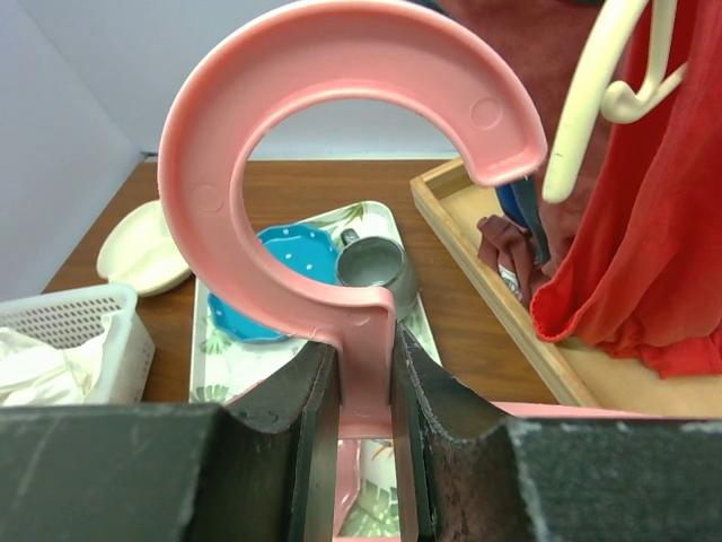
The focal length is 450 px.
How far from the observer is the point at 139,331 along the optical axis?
572 mm

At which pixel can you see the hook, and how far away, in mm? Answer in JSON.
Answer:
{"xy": [339, 68], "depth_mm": 81}

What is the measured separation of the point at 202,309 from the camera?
0.631 metres

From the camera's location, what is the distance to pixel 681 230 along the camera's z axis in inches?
10.02

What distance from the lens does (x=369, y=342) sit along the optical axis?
0.119m

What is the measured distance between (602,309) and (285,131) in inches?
25.12

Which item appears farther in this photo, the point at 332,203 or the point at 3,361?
the point at 332,203

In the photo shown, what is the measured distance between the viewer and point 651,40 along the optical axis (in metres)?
0.143

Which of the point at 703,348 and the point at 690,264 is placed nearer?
the point at 690,264

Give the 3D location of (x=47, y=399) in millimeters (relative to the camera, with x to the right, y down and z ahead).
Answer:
(-376, 142, 512)

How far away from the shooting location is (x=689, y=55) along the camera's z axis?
151 millimetres

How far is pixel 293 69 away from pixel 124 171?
1.008 metres

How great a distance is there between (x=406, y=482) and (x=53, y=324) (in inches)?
27.41

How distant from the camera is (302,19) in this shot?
74mm

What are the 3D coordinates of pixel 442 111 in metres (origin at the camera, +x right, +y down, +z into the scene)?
(0.014, -0.032, 0.086)

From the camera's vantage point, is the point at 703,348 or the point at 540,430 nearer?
the point at 540,430

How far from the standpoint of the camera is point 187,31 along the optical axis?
2.254 ft

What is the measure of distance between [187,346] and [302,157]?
393 millimetres
